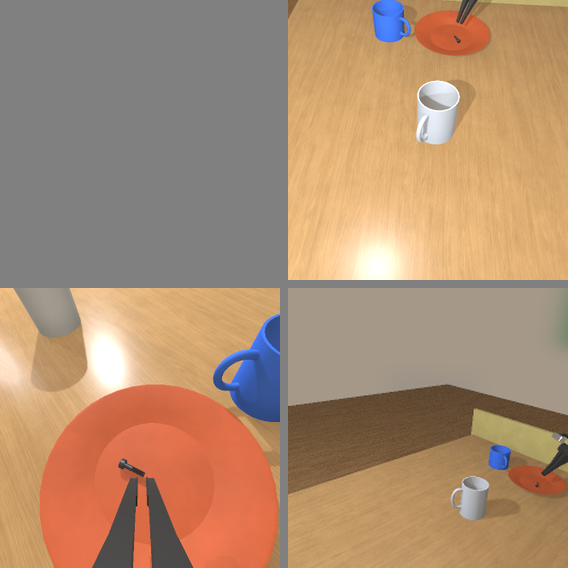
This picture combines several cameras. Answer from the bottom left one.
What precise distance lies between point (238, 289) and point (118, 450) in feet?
1.45

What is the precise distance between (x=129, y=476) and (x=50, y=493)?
80mm

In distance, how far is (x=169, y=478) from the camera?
0.612 feet

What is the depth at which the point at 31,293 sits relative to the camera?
0.27 meters

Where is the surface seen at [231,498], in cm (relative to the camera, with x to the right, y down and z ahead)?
(9.0, 6.9, 16.8)

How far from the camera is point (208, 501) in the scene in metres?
0.17

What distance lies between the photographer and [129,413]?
0.22 meters

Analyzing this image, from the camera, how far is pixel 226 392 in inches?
9.53

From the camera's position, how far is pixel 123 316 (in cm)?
35.4

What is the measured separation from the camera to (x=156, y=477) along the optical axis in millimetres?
188

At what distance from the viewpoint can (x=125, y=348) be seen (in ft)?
0.99

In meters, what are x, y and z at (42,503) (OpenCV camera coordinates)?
(-0.093, 0.072, 0.164)

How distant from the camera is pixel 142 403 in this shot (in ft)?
0.74

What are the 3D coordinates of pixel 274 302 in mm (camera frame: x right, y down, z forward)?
(271, -254, 344)
